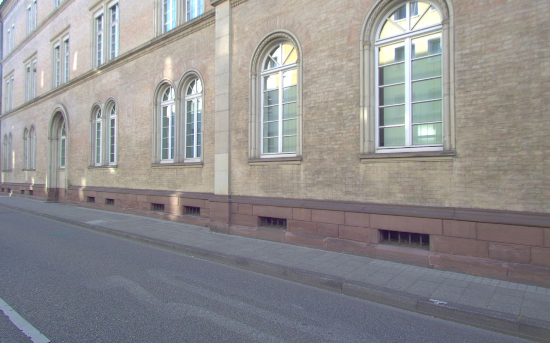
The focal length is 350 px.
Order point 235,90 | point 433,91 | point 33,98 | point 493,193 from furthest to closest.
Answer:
point 33,98 > point 235,90 > point 433,91 > point 493,193

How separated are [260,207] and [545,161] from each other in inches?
199

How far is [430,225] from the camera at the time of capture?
5.74 m

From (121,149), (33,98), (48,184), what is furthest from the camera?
(33,98)

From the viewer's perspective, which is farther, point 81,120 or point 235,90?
point 81,120

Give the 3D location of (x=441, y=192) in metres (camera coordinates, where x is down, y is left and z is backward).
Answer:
(0.32, -2.62, -5.79)

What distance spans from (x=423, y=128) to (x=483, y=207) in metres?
1.82

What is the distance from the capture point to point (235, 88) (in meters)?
8.73

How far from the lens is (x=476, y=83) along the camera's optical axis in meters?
5.46

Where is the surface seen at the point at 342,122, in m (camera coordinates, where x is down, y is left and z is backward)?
(-0.92, -1.28, -6.86)

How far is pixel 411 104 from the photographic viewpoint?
20.6 ft

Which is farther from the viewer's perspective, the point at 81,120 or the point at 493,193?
the point at 81,120

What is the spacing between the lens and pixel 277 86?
28.9 feet

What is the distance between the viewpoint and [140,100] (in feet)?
40.2

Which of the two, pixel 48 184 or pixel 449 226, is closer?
pixel 449 226

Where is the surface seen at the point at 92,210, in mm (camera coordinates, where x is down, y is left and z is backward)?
(1604, 7708, -14334)

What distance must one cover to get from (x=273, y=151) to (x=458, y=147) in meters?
4.30

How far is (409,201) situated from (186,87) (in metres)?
7.60

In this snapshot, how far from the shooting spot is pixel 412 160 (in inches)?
238

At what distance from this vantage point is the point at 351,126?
6741mm

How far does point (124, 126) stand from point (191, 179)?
15.4 feet

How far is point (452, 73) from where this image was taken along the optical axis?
5.61 metres

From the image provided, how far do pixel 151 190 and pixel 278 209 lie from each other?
5.84 m
